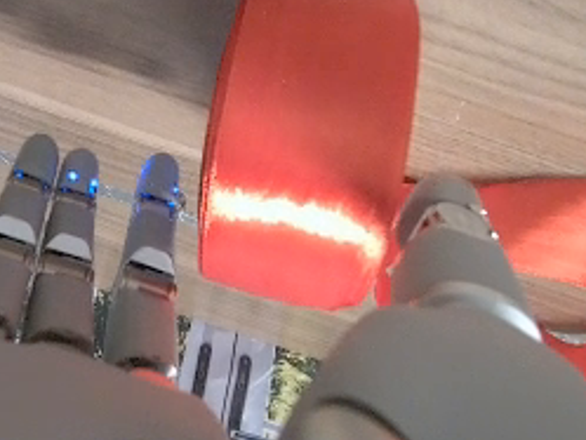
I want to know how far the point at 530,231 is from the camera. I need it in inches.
About 9.8 in.
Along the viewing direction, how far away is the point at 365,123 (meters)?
About 0.129 m.
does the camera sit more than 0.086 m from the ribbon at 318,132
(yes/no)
Yes.
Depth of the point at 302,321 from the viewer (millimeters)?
About 503 mm.
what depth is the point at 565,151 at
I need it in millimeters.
About 234 mm.
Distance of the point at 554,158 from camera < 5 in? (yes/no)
No.
